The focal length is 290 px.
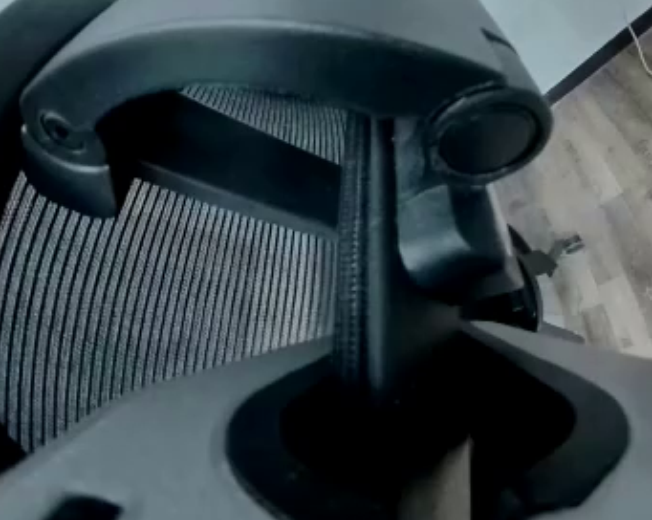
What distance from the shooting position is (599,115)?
0.663 metres

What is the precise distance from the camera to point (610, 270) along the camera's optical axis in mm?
667

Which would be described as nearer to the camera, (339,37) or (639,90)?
(339,37)

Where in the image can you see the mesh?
(153, 278)

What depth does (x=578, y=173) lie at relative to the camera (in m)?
0.770

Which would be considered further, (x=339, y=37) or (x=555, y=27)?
(x=555, y=27)

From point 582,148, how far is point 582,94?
0.247 metres

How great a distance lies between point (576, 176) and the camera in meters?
0.778

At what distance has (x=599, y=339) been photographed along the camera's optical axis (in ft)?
2.269

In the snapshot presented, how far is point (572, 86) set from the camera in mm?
744

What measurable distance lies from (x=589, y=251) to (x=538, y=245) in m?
0.214

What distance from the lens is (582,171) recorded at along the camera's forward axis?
2.475 feet

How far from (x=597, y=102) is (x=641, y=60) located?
0.247m

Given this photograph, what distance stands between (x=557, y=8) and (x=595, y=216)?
750 millimetres

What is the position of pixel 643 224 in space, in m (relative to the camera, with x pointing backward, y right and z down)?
(-0.559, 0.972, -0.051)

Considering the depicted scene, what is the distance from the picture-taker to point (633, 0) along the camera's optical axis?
0.342 m

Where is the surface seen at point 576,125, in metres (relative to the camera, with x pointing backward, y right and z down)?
(-0.759, 0.961, -0.494)

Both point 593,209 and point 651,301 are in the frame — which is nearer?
point 651,301
